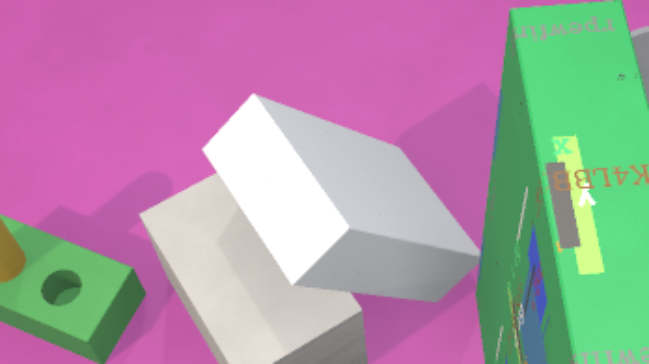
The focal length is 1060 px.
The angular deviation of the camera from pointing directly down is 31°.
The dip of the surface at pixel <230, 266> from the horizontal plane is 0°.
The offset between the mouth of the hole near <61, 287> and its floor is 0.021 m.
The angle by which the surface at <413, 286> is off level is 90°.
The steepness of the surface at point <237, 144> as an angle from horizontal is 35°.
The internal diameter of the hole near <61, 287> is 0.020 m.
